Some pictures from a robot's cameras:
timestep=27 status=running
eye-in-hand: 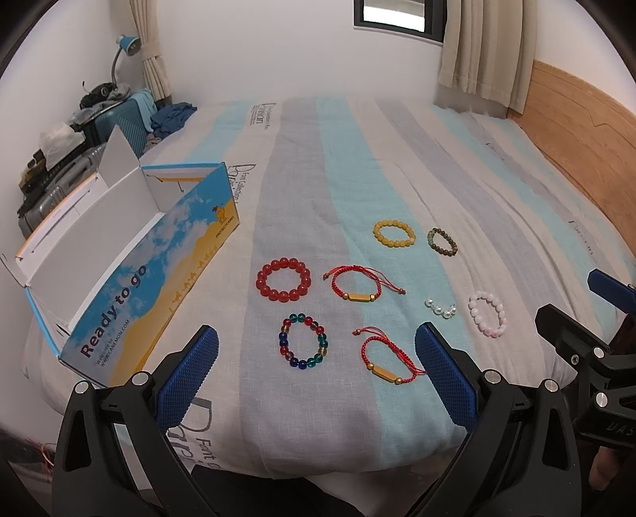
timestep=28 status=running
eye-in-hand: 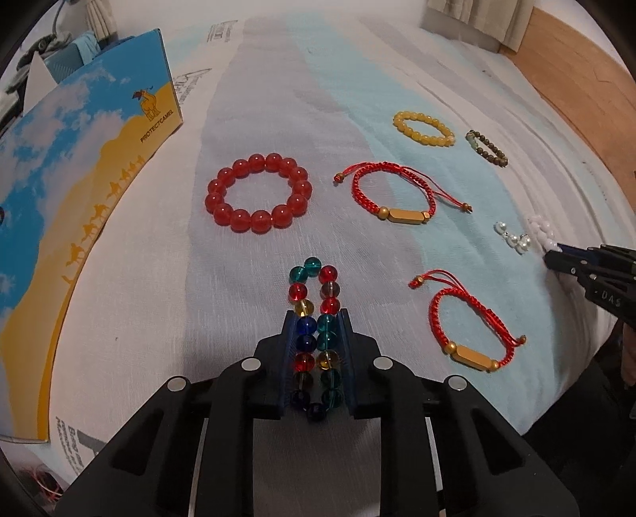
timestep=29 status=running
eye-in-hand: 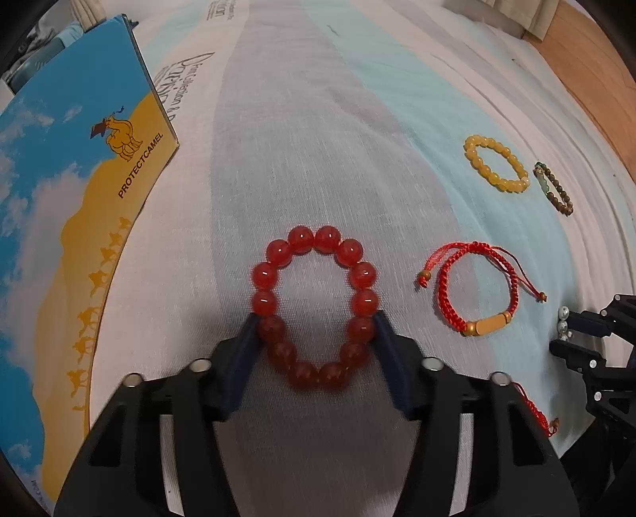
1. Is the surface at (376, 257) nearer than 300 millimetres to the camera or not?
yep
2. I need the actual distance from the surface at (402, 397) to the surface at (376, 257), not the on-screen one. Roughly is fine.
about 74 millimetres
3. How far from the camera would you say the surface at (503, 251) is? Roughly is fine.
about 130 millimetres
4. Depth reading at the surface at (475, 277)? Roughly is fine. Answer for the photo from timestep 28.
about 146 millimetres
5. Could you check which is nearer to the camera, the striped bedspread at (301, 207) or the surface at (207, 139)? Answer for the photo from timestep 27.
the striped bedspread at (301, 207)
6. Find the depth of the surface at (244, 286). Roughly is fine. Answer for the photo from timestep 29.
about 115 millimetres
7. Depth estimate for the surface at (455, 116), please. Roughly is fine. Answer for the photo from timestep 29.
about 185 millimetres
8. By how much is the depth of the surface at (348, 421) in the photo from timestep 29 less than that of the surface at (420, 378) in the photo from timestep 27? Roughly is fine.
144 millimetres
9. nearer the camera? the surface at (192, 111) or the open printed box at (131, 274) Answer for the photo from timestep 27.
the open printed box at (131, 274)
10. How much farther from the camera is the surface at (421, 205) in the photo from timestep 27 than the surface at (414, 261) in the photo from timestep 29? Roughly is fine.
339 millimetres
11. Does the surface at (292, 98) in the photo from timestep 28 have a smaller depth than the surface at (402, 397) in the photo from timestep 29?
nope
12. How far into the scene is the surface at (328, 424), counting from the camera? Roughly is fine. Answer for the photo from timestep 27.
about 210 millimetres
